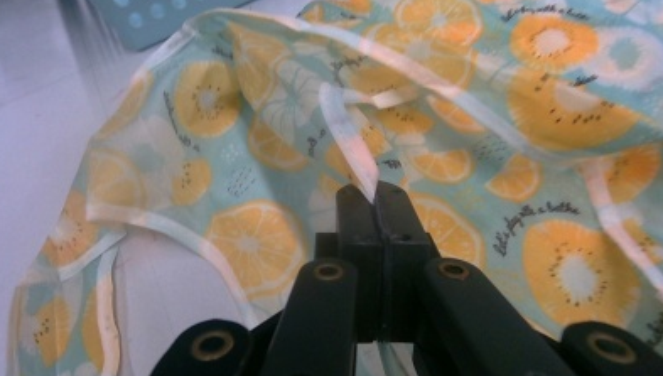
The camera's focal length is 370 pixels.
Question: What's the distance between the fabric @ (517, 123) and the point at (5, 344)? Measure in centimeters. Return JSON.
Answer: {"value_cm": 25.9}

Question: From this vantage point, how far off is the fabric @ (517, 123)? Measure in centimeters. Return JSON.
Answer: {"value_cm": 17.3}

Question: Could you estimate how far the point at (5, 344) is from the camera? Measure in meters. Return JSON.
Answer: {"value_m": 0.169}

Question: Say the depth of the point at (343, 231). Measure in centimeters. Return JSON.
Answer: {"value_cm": 8.6}

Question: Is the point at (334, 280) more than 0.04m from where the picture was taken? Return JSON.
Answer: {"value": true}

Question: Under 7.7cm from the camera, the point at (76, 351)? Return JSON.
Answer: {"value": false}

